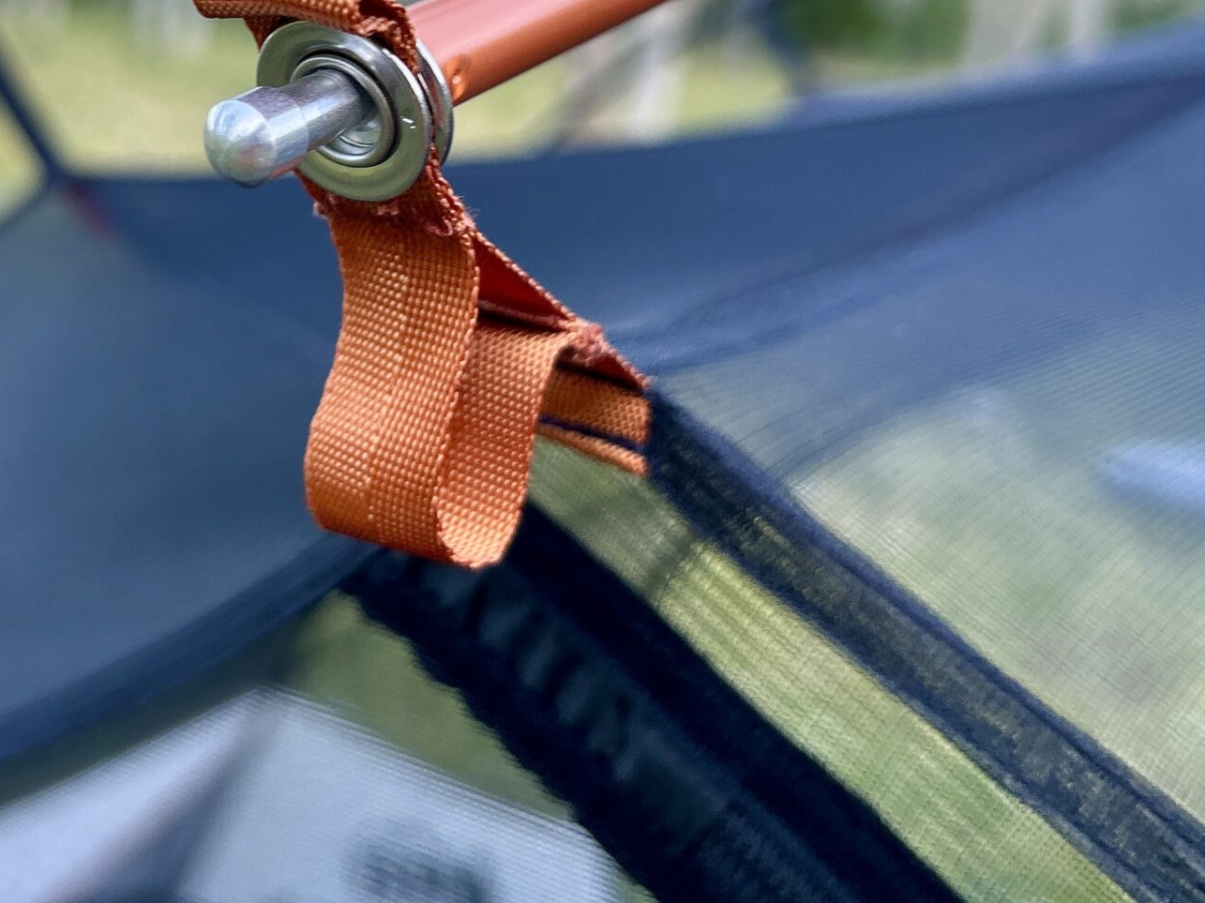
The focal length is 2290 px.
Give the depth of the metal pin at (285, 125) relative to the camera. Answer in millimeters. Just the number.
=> 176
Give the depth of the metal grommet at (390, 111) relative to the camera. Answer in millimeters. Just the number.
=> 186
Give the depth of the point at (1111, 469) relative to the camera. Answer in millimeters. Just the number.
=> 292
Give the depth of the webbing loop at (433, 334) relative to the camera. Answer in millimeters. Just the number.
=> 209
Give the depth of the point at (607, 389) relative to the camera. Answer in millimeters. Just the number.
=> 249
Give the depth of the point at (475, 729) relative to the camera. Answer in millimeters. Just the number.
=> 270
